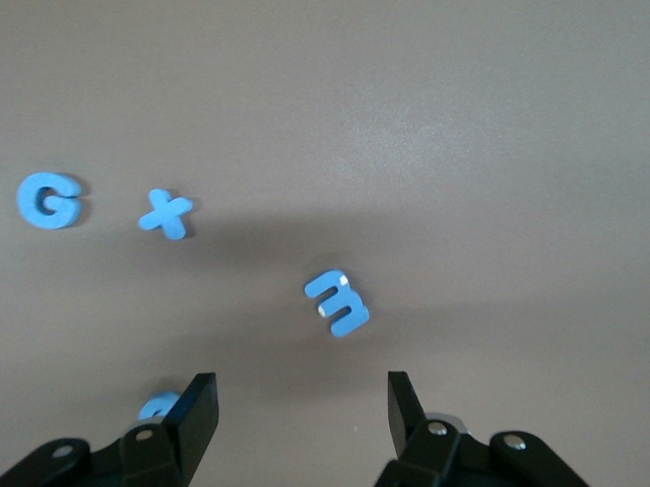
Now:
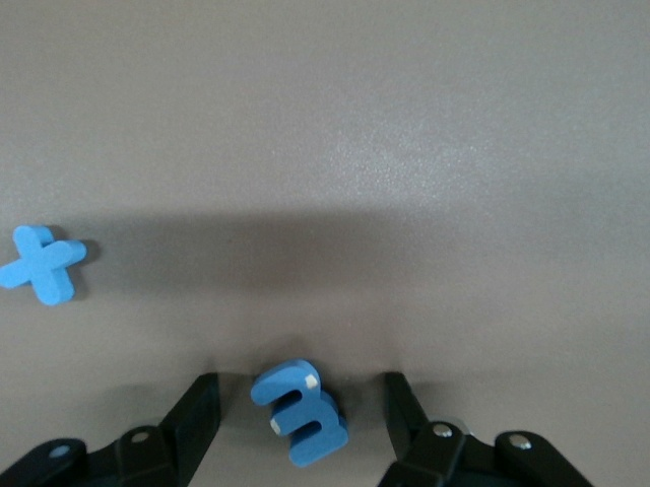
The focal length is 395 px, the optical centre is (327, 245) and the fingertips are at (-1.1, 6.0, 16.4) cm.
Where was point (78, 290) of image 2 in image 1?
[188, 231]
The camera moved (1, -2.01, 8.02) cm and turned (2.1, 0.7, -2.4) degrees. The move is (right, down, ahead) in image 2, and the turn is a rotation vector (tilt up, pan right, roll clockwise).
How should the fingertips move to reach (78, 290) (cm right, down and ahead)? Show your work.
In image 1: (188, 231)
Lens distortion: small
With the camera's turn undone = (188, 231) rotated by (-2.1, -0.7, 2.4) degrees = (183, 240)
Shift in x = 183 - 78 = 105 px
Pixels from centre = 183 - 327 = -144 px
Depth = (focal length * move right - pixels from centre * move ahead) / shift = (395 * 1 - (-144) * 8.02) / 105 = (395 - (-1154.88)) / 105 = 1549.88 / 105 = 14.8 cm
Right of the camera = (x - centre x) * depth / focal length = (78 - 327) * 14.8 / 395 = -9.3 cm
Down from the camera = (y - centre y) * depth / focal length = (290 - 245) * 14.8 / 395 = 1.7 cm
Offset = (right, down, depth) - fingertips = (-9.3, 1.7, 14.8) - (-1.1, 6.0, 16.4) = (-8.2, -4.3, -1.6) cm
Between the fingers? no
